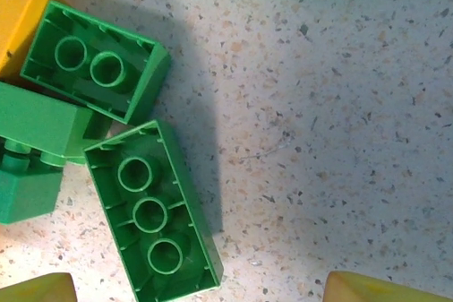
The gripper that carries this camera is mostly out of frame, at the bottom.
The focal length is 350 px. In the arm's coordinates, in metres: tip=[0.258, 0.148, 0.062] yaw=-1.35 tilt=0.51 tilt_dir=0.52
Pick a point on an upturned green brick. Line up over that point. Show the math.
Upturned green brick: at (152, 215)
Spot straight below the gripper: (214, 258)
Gap right in the image ≈ -0.023 m
Gap up in the image ≈ 0.015 m
Image right, in the arm's axes = (cos(yaw), sin(yaw)) = (cos(-1.35), sin(-1.35)) = (0.219, -0.976)
Image up, in the arm's axes = (-sin(yaw), cos(yaw)) = (0.976, 0.219)
Move = gap right × image right + gap up × image up = -0.023 × (0.219, -0.976) + 0.015 × (0.976, 0.219) = (0.010, 0.026) m
New position = tip + move = (0.258, 0.148) + (0.010, 0.026) = (0.268, 0.174) m
Length of the move = √(0.010² + 0.026²) = 0.028 m
Lined up before the move (within 0.02 m)? 0.028 ≥ 0.02, so no
